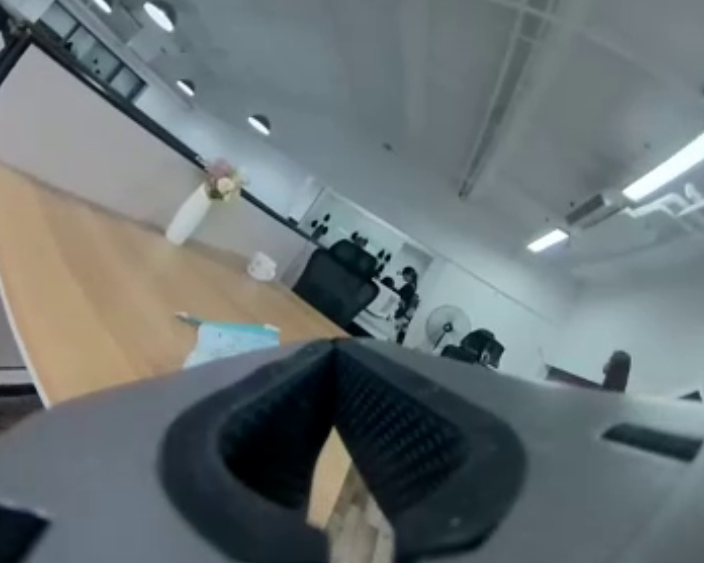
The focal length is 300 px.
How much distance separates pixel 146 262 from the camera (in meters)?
0.59

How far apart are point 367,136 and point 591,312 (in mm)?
4977

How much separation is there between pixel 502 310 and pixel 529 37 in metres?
4.21

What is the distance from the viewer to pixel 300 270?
2.07m

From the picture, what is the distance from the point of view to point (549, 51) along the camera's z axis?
1832mm

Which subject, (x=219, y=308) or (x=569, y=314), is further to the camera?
(x=569, y=314)

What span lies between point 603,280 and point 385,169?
420.0cm

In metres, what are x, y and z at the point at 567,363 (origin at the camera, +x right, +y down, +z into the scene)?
(3.348, 1.450, 4.481)

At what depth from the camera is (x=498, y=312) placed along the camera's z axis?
5090 mm

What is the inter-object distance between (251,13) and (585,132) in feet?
16.15

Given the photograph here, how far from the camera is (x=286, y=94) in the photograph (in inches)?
203.04

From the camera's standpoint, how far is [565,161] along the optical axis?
3.10m

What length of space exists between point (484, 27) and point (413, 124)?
227.6 centimetres

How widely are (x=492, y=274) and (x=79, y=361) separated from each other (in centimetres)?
555.0

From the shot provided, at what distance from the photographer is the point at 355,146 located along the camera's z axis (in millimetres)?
5427

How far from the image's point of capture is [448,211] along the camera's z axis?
5256mm

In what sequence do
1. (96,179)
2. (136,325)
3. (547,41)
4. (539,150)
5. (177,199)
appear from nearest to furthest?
1. (136,325)
2. (96,179)
3. (177,199)
4. (547,41)
5. (539,150)

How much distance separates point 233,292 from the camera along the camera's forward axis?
856 mm

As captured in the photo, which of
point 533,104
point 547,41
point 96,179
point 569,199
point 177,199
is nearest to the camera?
point 96,179

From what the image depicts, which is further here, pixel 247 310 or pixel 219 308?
pixel 247 310

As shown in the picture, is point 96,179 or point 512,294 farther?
point 512,294

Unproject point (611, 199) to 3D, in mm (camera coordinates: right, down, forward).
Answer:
(2535, -621, 2431)

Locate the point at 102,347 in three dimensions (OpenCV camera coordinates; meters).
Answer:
(-0.295, 0.098, 0.315)
